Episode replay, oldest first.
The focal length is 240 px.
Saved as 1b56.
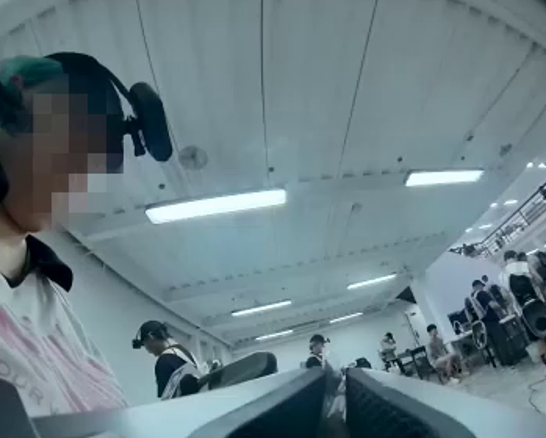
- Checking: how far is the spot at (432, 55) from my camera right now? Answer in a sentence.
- The spot at (432, 55) sits 148 centimetres from the camera.
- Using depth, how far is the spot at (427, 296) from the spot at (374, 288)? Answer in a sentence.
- Measured point to point, the spot at (427, 296) and the spot at (374, 288) are 131 centimetres apart.
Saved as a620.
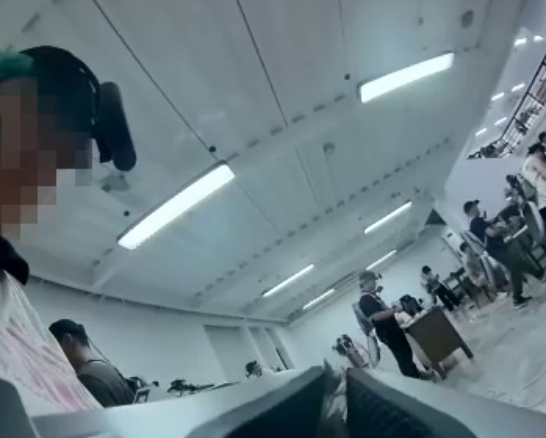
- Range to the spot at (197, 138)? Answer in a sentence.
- The depth of the spot at (197, 138) is 206 centimetres.
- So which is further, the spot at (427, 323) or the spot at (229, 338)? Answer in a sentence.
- Of the two, the spot at (427, 323) and the spot at (229, 338), the farther is the spot at (229, 338).
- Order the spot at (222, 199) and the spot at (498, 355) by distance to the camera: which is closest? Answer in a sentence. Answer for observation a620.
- Between the spot at (222, 199) and the spot at (498, 355), the lens is nearest to the spot at (498, 355).
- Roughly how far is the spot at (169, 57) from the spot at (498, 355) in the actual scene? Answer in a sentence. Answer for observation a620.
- The real-world distance between the spot at (169, 57) and the spot at (498, 355) is approximately 367 centimetres.
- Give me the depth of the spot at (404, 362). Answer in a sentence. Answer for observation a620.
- Measured from the camera, the spot at (404, 362) is 222 centimetres away.
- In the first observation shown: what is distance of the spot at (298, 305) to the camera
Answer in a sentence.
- The z-distance from the camera to the spot at (298, 305) is 475 centimetres.
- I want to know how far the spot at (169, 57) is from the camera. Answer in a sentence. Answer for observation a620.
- The spot at (169, 57) has a depth from the camera of 149 centimetres.
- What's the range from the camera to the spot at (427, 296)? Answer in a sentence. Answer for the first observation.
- The camera is separated from the spot at (427, 296) by 440 centimetres.
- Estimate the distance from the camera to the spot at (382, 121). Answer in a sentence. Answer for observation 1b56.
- Along the camera's viewing axis, the spot at (382, 121) is 198 centimetres out.
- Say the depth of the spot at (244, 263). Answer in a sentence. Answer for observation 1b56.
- The camera depth at the spot at (244, 263) is 371 centimetres.
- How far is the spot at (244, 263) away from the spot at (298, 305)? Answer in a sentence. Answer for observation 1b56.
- From the spot at (244, 263) to the spot at (298, 305) it is 180 centimetres.
